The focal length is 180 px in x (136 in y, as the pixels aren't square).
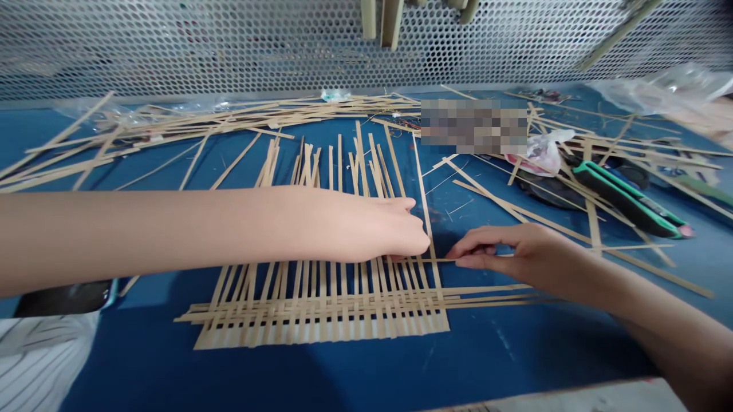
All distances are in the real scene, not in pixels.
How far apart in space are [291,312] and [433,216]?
197 mm

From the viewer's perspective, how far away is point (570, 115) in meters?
0.356

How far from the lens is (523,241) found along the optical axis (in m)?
0.142

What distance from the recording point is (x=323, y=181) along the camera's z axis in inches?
9.99

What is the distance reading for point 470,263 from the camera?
17.5 centimetres

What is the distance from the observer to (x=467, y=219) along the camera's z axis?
22.3 centimetres

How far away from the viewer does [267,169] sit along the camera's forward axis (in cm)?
23.1

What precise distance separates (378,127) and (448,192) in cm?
21.1

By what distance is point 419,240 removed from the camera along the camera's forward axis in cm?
12.9

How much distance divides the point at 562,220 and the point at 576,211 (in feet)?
0.088

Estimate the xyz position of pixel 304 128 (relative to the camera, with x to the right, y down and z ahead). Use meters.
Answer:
(-0.117, -0.184, 0.324)

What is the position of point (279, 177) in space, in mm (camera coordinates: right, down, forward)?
(-130, -54, 261)

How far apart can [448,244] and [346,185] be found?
161mm

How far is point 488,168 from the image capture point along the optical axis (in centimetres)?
27.3

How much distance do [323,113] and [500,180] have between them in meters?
0.344

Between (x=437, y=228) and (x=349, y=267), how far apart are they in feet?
0.377

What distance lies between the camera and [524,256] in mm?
143

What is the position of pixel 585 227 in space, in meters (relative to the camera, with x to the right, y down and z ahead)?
(0.268, 0.036, 0.223)
